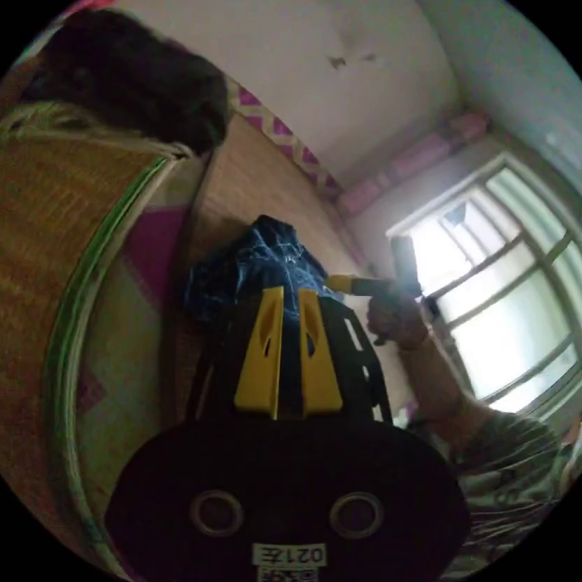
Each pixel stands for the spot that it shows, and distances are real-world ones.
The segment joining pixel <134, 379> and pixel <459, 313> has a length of 2.27 metres.
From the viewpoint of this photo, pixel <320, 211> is 1.43 metres away.
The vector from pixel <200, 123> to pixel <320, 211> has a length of 1.23 metres.
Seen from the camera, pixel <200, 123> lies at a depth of 0.30 metres.
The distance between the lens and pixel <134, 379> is 0.19 metres.
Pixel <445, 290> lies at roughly 1.63 metres from the camera.
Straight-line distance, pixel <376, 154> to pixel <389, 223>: 0.94 metres.
